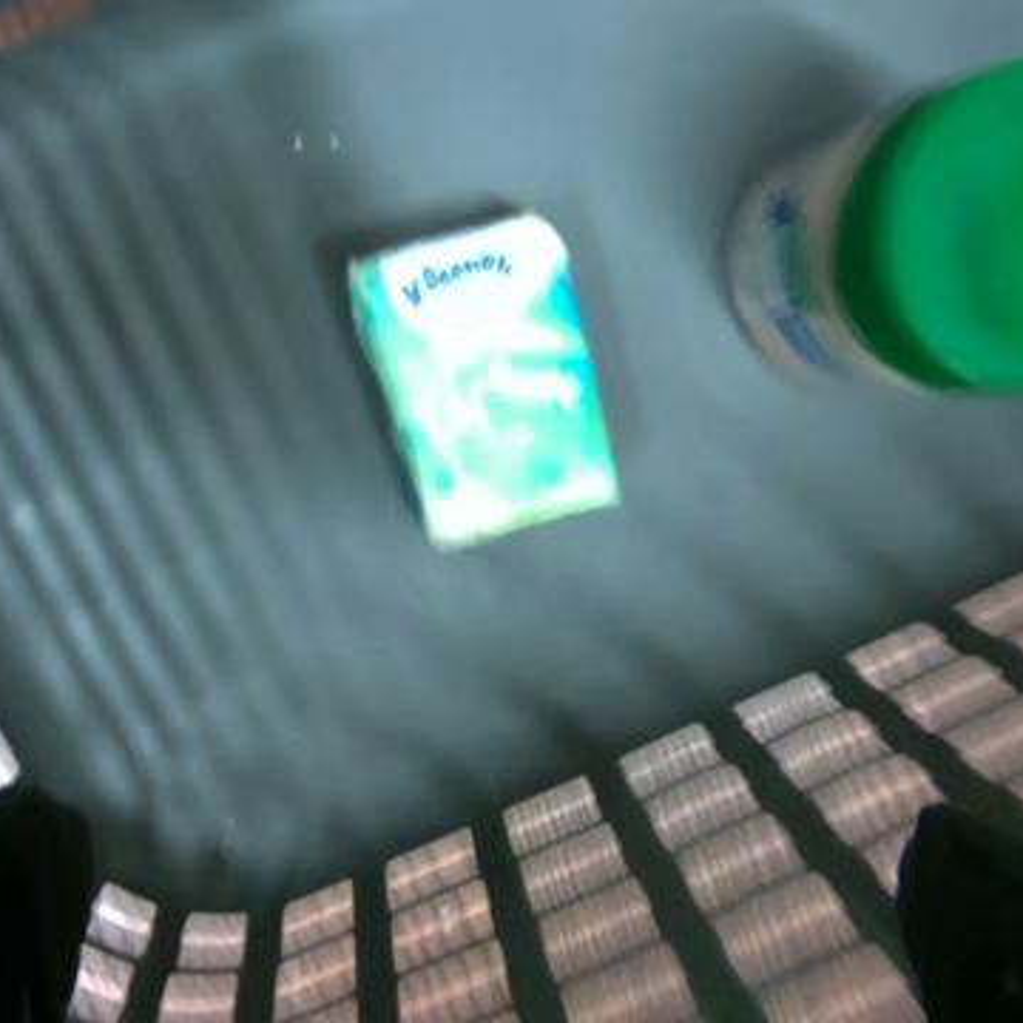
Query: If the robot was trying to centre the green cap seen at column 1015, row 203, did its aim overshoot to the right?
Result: No
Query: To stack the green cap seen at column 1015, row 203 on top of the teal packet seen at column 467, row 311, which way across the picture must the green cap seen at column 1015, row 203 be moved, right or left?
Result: Left
